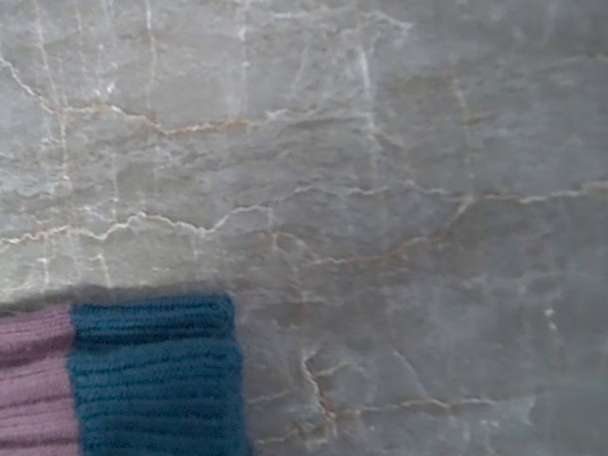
> How far from the camera would you say the spot at [599, 34] is?
115 millimeters.
> Report the point-to-point distance between the spot at [431, 186] and the spot at [286, 275].
36 millimeters.
> Tell me how far into the scene the spot at [286, 275] sits, measured from the camera.
109 millimeters.
> The spot at [305, 114] is less than 45 millimeters from camera, true?
No.
> distance the spot at [599, 34] and the spot at [305, 114]
59 millimeters.
